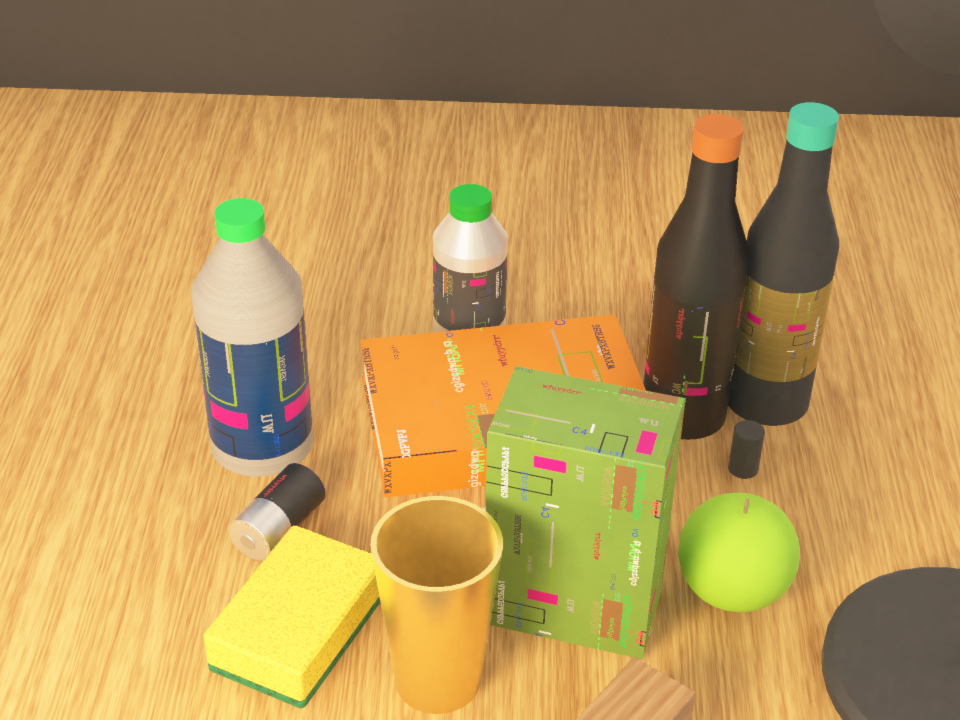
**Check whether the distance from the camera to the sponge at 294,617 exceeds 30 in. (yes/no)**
yes

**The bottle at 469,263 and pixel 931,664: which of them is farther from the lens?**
the bottle at 469,263

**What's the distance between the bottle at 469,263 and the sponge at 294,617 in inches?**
12.2 in

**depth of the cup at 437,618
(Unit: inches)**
33.1 in

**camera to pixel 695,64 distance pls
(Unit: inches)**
55.5 in

